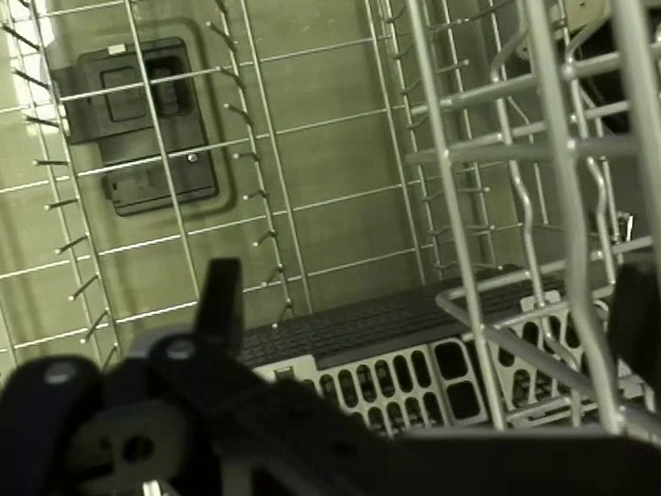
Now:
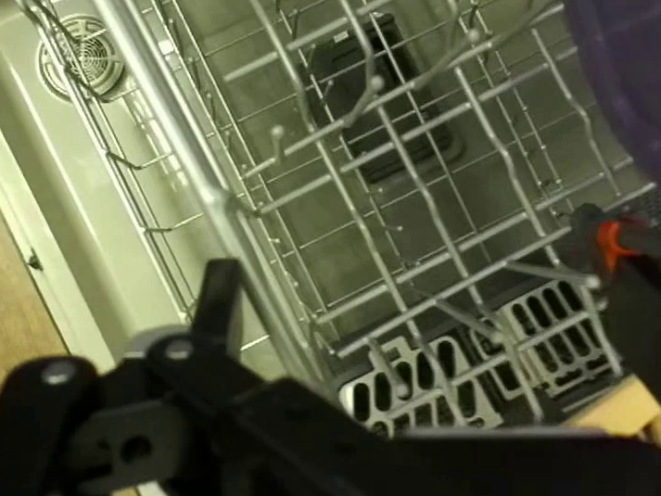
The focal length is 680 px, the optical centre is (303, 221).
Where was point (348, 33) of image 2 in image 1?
[125, 47]
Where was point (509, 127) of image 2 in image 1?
[282, 195]
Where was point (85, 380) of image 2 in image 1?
on the gripper
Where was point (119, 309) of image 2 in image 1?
out of view
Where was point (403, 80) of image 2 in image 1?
[176, 114]
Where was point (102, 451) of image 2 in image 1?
on the gripper
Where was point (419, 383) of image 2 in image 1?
hidden
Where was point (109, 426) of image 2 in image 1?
on the gripper
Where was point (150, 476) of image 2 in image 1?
on the gripper
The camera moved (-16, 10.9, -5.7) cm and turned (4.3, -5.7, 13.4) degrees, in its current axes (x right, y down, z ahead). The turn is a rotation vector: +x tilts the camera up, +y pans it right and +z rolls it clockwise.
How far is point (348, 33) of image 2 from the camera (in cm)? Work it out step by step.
Match in image 1: (125, 47)
Lens distortion: small
Without the rotation = (125, 47) rotated by (-4.3, 5.7, -13.4) degrees = (169, 140)
Disparity in x = 169 - 348 = -179 px
Pixels from centre = 169 - 303 = -134 px
Depth = (focal length * move right - pixels from centre * move ahead) / disparity = (680 * (-16) - (-134) * (-5.7)) / (-179) = (-10880 - 763.8) / (-179) = -11643.8 / (-179) = 65.0 cm
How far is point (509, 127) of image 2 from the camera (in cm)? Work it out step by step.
Match in image 1: (282, 195)
Lens distortion: small
Without the rotation = (282, 195) rotated by (-4.3, 5.7, -13.4) degrees = (350, 243)
Disparity in x = 350 - 509 = -159 px
Pixels from centre = 350 - 303 = 47 px
Depth = (focal length * move right - pixels from centre * move ahead) / disparity = (680 * (-16) - 47 * (-5.7)) / (-159) = (-10880 - (-267.9)) / (-159) = -10612.1 / (-159) = 66.7 cm
